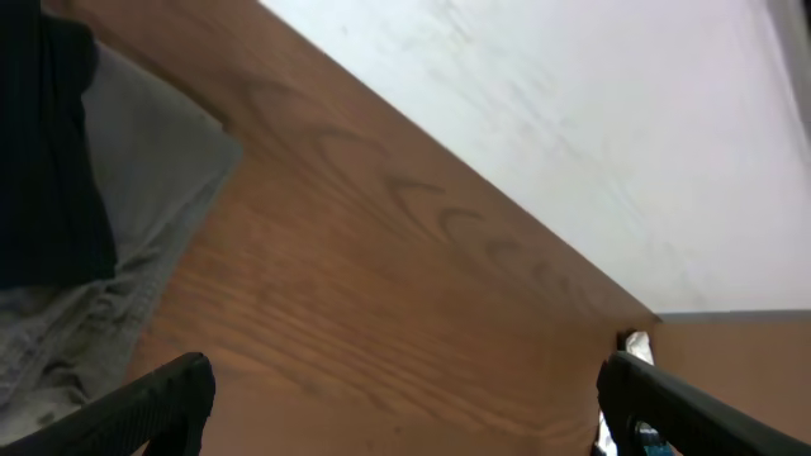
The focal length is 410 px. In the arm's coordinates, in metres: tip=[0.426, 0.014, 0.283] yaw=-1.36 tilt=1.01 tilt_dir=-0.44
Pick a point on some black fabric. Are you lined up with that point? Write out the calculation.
Black fabric: pixel (57, 247)
Going straight down, the gripper lands at: (131, 353)
Gap right in the image ≈ -0.057 m
Gap up in the image ≈ 0.059 m
Image right, in the arm's axes = (cos(yaw), sin(yaw)) = (cos(-1.36), sin(-1.36)) = (0.209, -0.978)
Image up, in the arm's axes = (-sin(yaw), cos(yaw)) = (0.978, 0.209)
Move = gap right · image right + gap up · image up = -0.057 · (0.209, -0.978) + 0.059 · (0.978, 0.209) = (0.046, 0.068) m
Target = tip + move = (0.426, 0.014) + (0.046, 0.068) = (0.472, 0.082) m
Length of the move = √(0.046² + 0.068²) = 0.082 m
Lined up (within 0.02 m)? 0.082 ≥ 0.02, so no
